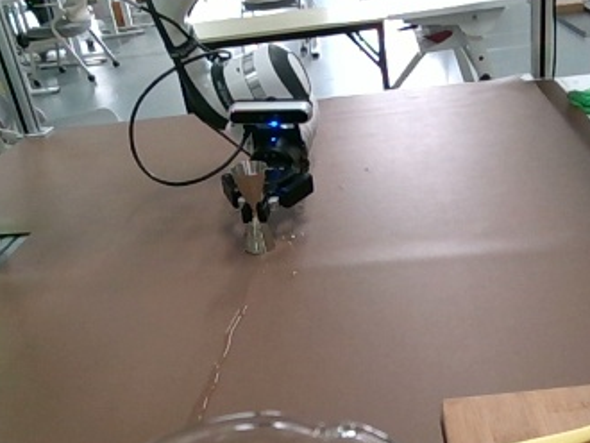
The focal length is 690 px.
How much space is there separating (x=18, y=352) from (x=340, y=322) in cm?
36.6

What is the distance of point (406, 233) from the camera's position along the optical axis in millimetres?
909

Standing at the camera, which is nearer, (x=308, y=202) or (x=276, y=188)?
(x=276, y=188)

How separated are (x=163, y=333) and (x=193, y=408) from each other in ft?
0.48

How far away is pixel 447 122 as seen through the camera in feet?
4.25

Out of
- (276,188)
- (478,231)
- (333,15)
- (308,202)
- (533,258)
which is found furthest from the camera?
(333,15)

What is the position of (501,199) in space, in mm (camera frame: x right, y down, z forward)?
(291, -31, 961)

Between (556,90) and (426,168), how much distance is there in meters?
0.46

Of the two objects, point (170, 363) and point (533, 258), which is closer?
point (170, 363)

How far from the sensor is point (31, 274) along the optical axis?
0.97 meters

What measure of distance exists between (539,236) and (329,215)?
297 millimetres

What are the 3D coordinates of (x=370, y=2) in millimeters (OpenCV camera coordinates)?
(301, -852, 2736)

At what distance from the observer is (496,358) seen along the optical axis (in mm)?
646

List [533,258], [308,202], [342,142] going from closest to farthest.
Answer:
[533,258] → [308,202] → [342,142]

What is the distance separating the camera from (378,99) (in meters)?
1.50

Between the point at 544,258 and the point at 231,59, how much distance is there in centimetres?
54.9

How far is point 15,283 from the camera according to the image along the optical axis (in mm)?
953

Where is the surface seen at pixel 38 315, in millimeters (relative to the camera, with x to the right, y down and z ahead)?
(-313, 116, 865)

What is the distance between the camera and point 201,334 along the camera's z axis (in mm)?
766

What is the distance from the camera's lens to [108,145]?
147.7cm

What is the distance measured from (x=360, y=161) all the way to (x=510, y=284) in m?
0.47

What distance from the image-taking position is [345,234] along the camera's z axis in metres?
0.94

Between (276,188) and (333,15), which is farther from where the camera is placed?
(333,15)
